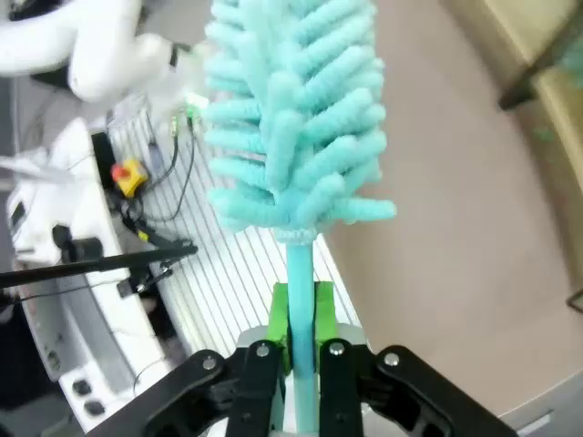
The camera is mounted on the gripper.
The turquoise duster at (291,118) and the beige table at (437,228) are 50.3 centimetres apart.
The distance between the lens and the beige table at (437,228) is 52.4 centimetres.
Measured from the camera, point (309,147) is 9.8 centimetres away.
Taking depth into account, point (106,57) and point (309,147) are 54.4 centimetres apart.
